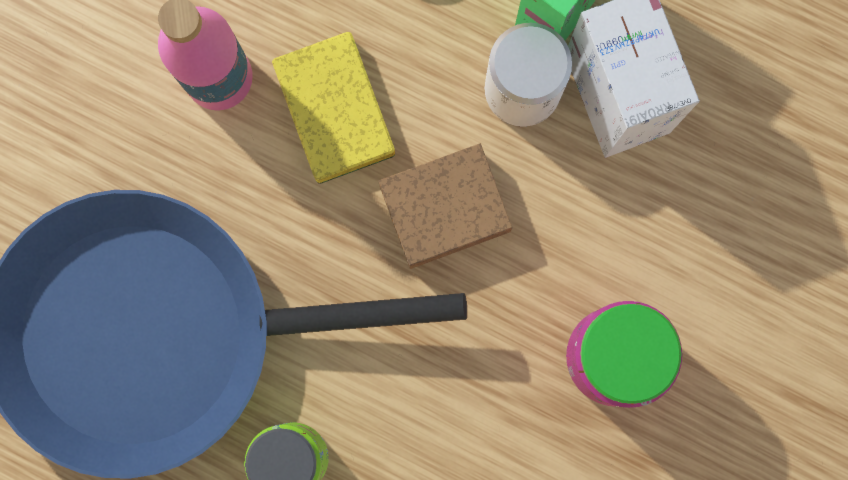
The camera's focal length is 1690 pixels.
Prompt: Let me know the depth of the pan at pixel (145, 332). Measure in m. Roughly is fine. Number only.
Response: 1.4

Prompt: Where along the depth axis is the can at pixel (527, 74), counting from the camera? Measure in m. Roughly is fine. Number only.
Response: 1.3

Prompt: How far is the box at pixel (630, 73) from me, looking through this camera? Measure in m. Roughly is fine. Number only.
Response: 1.3

